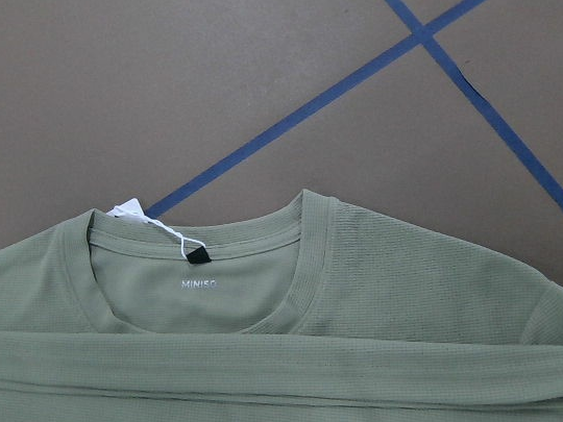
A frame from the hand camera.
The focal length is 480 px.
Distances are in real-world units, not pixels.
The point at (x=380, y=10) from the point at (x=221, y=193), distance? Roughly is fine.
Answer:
Around 19cm.
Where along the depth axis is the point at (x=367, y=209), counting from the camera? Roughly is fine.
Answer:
Depth: 34cm.
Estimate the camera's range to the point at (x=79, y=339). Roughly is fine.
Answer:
Roughly 35cm.
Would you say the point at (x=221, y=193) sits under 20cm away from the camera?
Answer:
No.
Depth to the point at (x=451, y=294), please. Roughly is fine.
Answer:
Looks like 32cm.
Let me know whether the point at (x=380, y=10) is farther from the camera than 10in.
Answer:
Yes.
